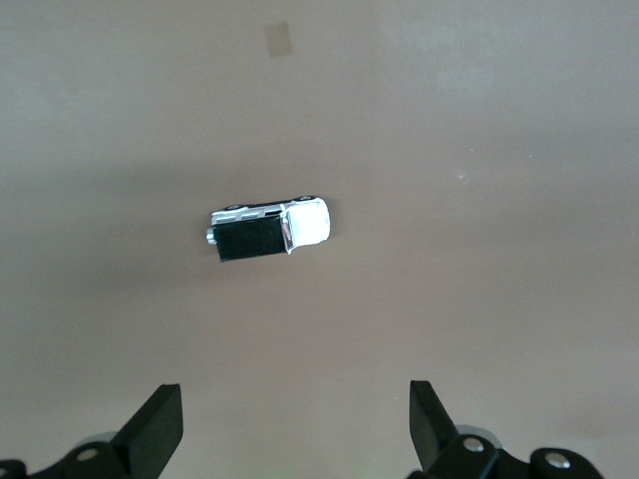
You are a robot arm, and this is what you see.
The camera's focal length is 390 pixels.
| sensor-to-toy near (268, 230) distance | 39.4 cm |
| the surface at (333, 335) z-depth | 50.3 cm |
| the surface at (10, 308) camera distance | 45.5 cm |
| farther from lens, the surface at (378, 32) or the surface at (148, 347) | The surface at (148, 347) |
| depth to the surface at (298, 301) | 48.0 cm |
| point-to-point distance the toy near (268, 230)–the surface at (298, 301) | 12.4 cm |
